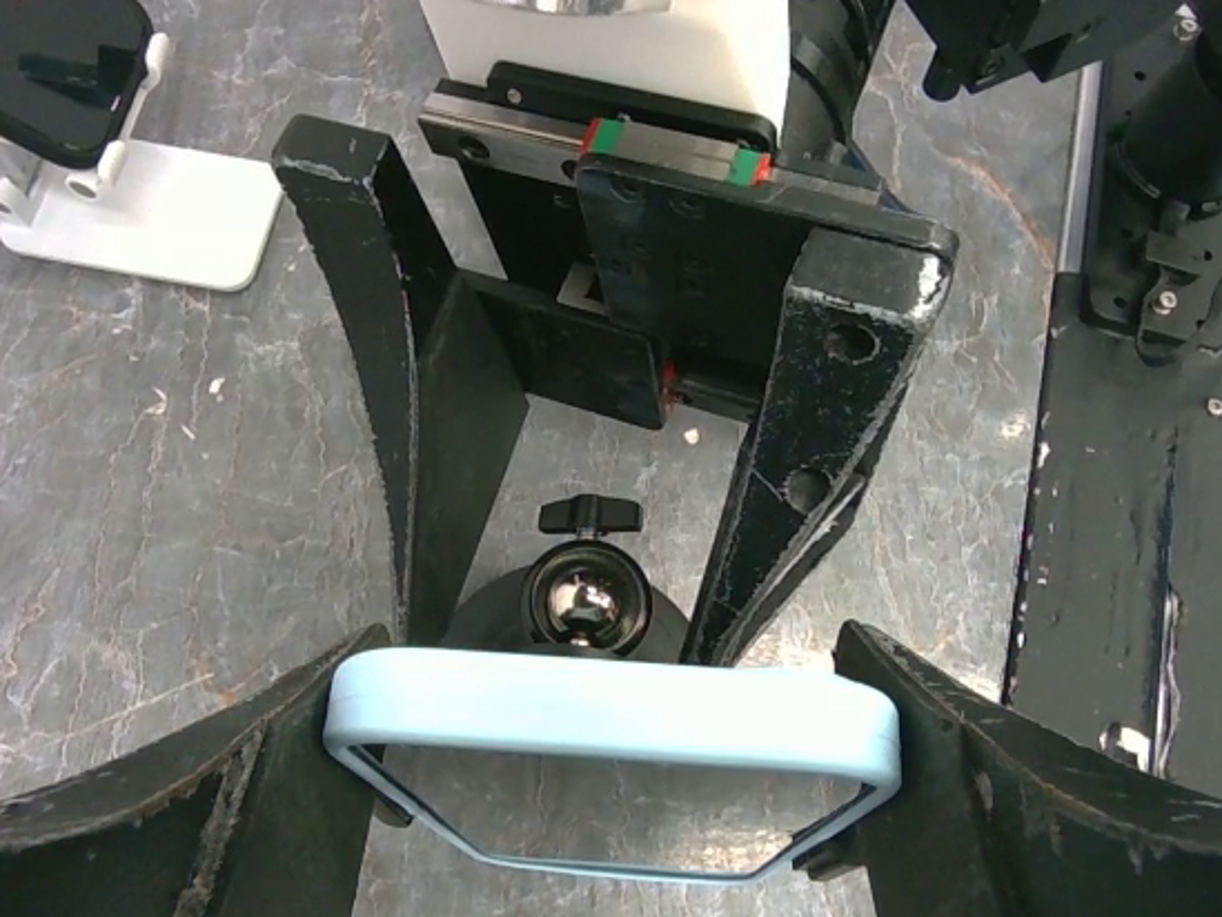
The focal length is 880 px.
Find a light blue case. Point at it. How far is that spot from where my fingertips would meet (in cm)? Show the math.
Where the fingertips would meet: at (617, 644), depth: about 14.9 cm
Light blue case: at (408, 697), depth: about 10.4 cm
Ahead = object depth - fingertip depth = 10.4 - 14.9 = -4.5 cm
Right of the fingertips: about -2.4 cm
Down from the fingertips: about 0.1 cm
Distance = sqrt(ahead^2 + right^2 + down^2) = sqrt((-4.5)^2 + (-2.4)^2 + 0.1^2) = 5.1 cm
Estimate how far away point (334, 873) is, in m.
0.113
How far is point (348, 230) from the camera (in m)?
0.151
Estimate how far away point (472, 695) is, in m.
0.103
